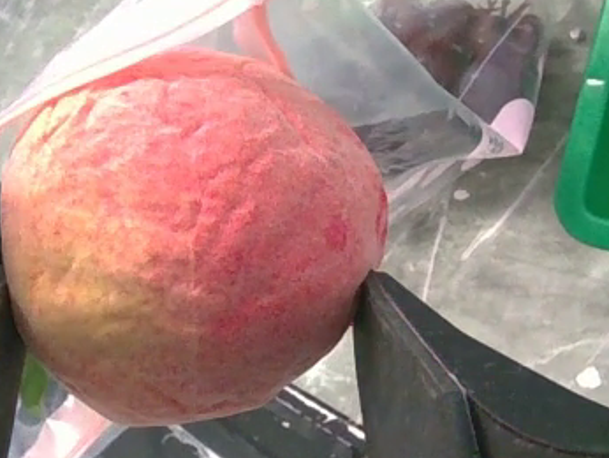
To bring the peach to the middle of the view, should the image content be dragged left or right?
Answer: Right.
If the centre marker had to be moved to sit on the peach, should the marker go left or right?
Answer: Left.
